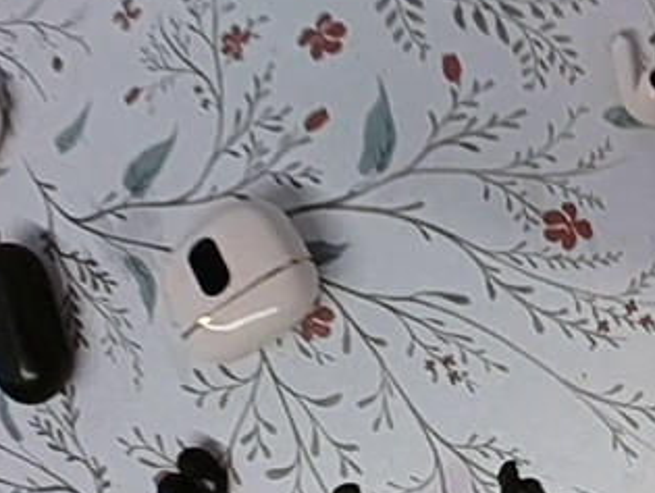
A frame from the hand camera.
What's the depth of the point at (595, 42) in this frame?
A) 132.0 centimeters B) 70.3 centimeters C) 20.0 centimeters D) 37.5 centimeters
C
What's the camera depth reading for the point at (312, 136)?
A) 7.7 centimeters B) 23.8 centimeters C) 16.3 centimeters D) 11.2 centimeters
B
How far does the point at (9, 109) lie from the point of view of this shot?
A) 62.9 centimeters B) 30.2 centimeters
B
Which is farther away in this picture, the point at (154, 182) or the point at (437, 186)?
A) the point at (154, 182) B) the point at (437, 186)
A
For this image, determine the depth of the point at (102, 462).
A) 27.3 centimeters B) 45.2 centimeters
A
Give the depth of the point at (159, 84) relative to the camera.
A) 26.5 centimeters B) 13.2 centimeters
A
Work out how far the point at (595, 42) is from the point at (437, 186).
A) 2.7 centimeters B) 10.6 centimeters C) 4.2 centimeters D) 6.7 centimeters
D
